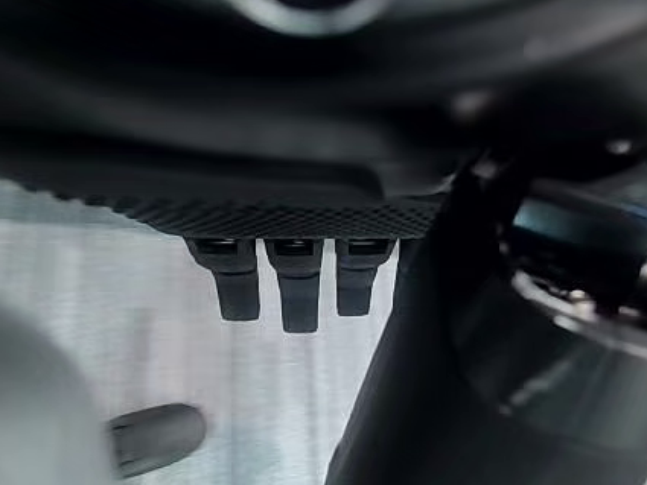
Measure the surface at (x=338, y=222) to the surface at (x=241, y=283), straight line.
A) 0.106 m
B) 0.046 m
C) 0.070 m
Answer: C) 0.070 m
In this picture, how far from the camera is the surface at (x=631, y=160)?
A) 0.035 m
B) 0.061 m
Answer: B) 0.061 m
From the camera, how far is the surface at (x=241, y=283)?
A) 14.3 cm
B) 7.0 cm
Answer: A) 14.3 cm
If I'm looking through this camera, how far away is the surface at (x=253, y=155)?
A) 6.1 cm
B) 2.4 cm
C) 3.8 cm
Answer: A) 6.1 cm
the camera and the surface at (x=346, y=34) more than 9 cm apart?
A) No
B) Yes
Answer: A) No
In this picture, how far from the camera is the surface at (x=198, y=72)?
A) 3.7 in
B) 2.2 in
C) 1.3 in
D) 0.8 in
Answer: B) 2.2 in
